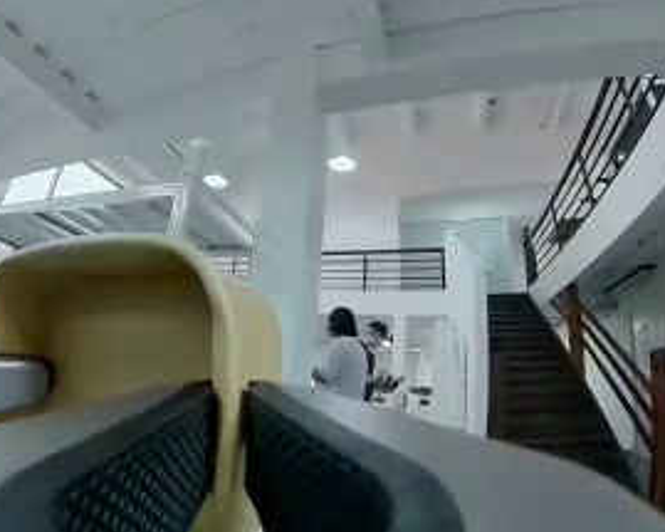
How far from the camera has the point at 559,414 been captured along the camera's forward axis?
134.63 inches

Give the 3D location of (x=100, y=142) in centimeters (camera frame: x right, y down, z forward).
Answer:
(-149.1, -78.8, 201.7)

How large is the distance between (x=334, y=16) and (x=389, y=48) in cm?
29.2

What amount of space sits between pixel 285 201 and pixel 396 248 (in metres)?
5.68

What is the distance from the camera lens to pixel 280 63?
1.72 m

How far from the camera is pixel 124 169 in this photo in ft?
15.86

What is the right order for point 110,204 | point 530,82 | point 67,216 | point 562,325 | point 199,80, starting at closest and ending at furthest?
1. point 110,204
2. point 67,216
3. point 530,82
4. point 199,80
5. point 562,325

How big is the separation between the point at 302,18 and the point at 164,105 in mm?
991

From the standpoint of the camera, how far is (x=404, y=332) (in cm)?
632.2

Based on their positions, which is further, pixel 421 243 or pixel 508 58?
pixel 421 243

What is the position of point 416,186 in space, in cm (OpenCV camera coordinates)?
(162.7, -146.8, 712.7)

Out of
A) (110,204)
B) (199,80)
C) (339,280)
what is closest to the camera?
(110,204)

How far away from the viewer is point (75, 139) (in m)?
2.10

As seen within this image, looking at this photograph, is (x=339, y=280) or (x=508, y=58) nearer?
(x=508, y=58)

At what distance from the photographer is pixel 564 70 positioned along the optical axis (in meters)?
1.47

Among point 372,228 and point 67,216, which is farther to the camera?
point 372,228

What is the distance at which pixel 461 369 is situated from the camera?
376.4 cm

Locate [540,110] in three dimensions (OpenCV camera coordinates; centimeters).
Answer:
(376.1, -257.0, 610.4)

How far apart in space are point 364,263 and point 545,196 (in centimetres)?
358.0

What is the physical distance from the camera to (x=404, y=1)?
1.42 meters

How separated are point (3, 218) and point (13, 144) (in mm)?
1696

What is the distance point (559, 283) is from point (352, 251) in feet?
11.67

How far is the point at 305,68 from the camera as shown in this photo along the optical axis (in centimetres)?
165.5
